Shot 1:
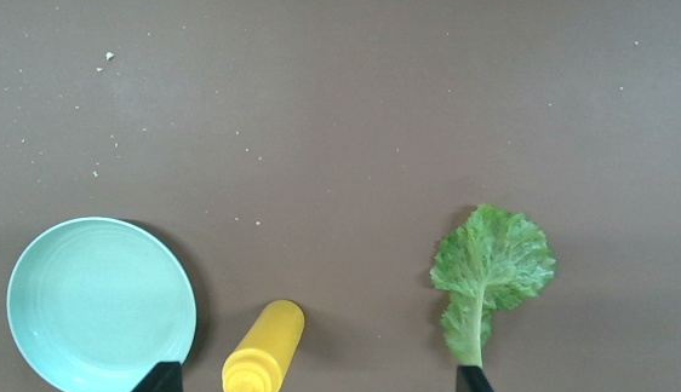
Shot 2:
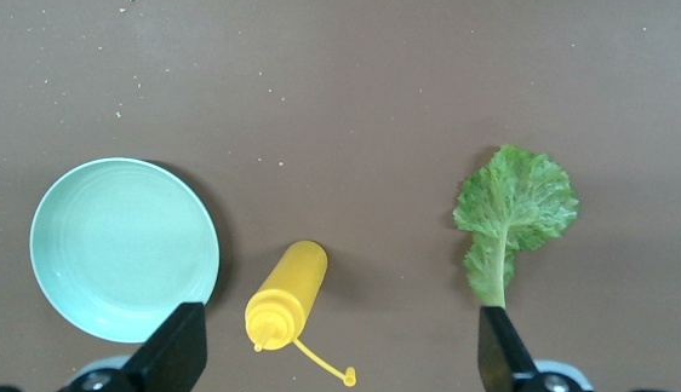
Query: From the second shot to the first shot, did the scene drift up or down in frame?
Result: down
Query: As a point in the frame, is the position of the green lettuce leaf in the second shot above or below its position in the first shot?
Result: above
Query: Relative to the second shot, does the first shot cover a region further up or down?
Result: up
